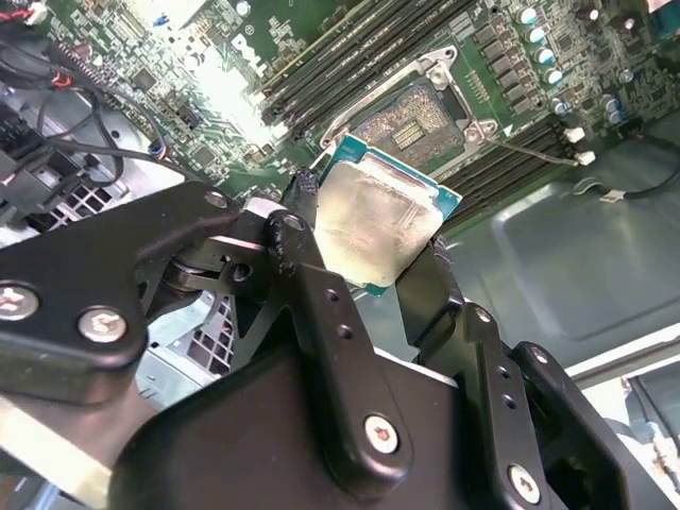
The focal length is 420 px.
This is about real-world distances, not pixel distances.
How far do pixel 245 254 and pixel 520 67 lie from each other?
232 millimetres

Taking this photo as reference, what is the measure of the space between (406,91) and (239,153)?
4.70 inches

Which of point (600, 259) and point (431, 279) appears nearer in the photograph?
point (431, 279)

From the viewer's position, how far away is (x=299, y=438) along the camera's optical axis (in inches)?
2.47

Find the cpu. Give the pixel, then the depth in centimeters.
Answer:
(383, 224), 14.3 centimeters

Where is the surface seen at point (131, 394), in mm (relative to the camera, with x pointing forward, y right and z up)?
(63, -31, -21)

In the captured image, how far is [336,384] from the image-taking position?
0.215 ft

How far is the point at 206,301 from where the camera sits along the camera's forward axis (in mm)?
269

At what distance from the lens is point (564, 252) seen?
25.7cm

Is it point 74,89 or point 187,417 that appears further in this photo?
point 74,89

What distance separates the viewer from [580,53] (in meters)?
0.252

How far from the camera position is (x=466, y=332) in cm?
10.8

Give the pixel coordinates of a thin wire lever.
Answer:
(528, 153)

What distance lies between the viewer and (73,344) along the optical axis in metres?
0.055

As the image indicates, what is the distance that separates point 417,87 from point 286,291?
21.4 centimetres

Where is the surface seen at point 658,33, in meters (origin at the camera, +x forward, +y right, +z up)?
(0.244, 0.187, 0.128)

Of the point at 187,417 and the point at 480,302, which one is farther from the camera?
the point at 480,302

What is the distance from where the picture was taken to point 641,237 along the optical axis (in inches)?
9.07

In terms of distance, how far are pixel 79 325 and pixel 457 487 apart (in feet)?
0.206
